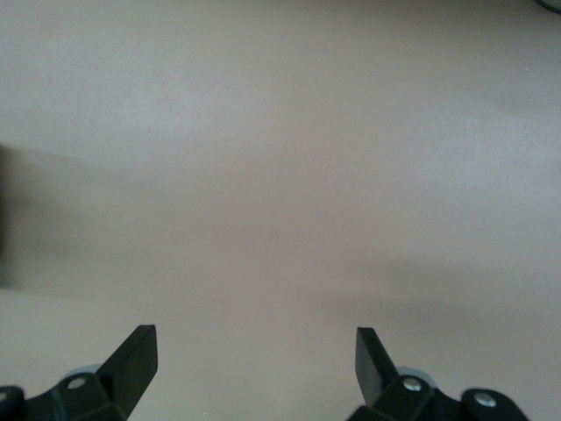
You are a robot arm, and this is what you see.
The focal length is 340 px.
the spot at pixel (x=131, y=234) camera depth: 59.5 cm
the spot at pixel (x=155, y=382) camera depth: 63.2 cm
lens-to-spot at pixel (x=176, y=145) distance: 57.2 cm
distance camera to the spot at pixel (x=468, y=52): 53.7 cm
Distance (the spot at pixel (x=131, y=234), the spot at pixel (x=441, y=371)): 60.8 cm
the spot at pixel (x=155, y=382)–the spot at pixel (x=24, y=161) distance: 46.1 cm
